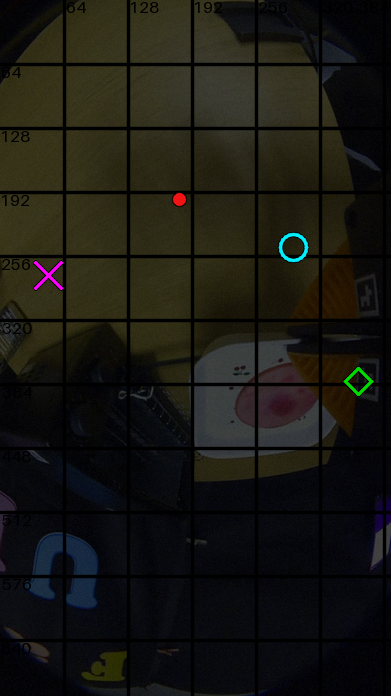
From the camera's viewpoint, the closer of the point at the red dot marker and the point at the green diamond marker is the point at the green diamond marker.
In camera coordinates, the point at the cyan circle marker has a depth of 24.1 centimeters.
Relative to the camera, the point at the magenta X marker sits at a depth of 28.3 centimeters.
